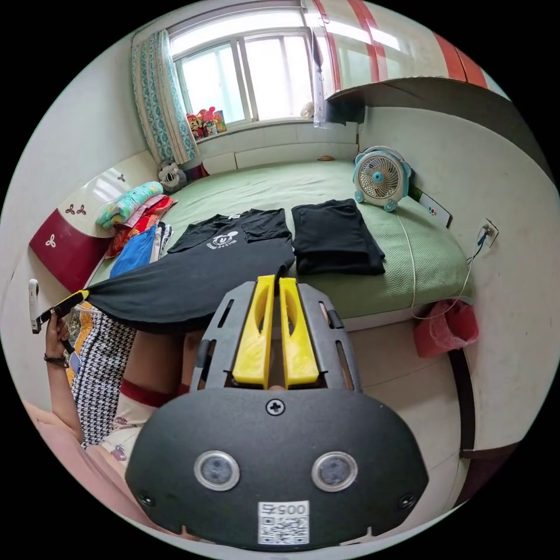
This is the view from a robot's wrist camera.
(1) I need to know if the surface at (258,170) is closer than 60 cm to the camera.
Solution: no
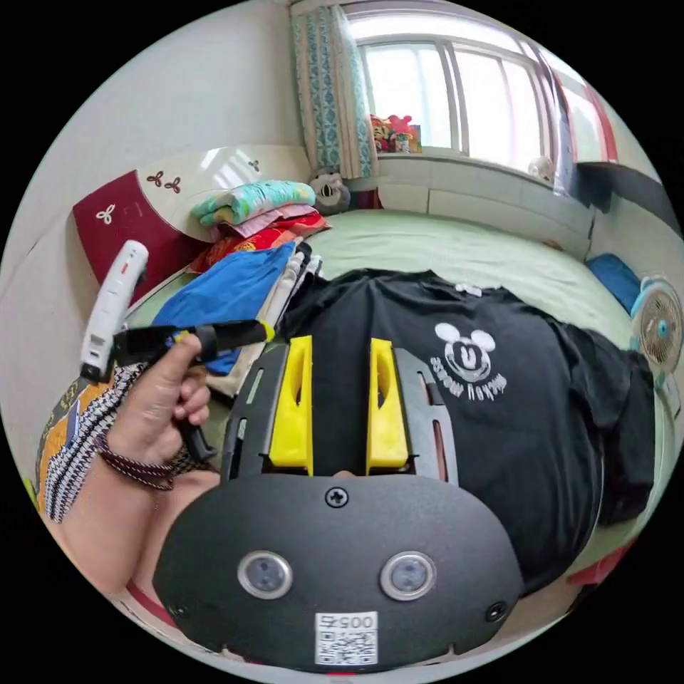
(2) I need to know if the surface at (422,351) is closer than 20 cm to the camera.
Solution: no
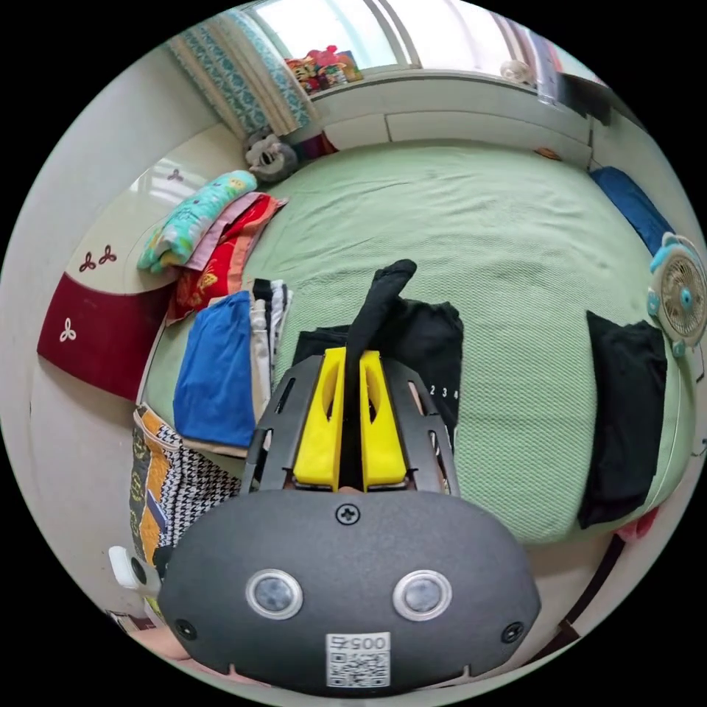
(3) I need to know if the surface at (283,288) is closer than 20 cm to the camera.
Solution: no
